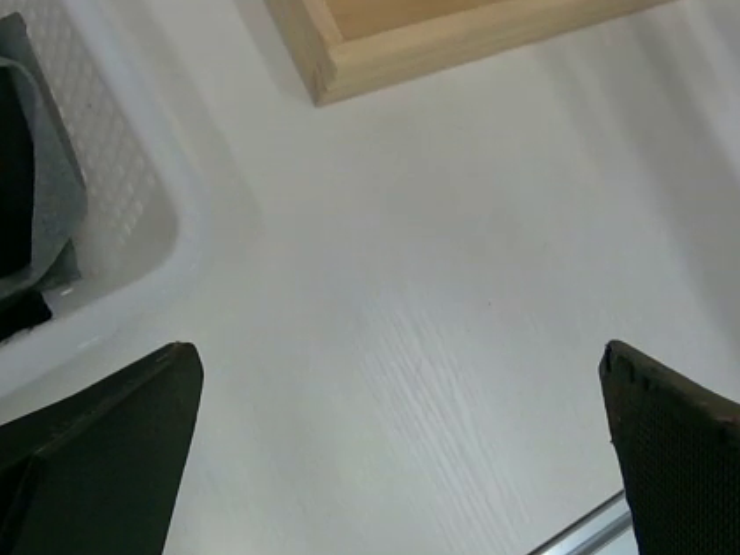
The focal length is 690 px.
The depth offset of the spot at (x=232, y=155) relative to the basket at (x=125, y=146) is 10.5 cm.
The straight-line distance between the spot at (x=232, y=155) and the basket at (x=125, y=146) is 11.0 cm.
Relative to the camera, the spot at (x=457, y=352) sits at a depth of 43.9 cm.
The estimated depth of the spot at (x=315, y=141) from the camera is 44.6 cm.
Going straight from the spot at (x=431, y=243) to the spot at (x=457, y=352) covers 7.3 cm.
The distance from the camera to the spot at (x=180, y=116) is 42.3 cm.
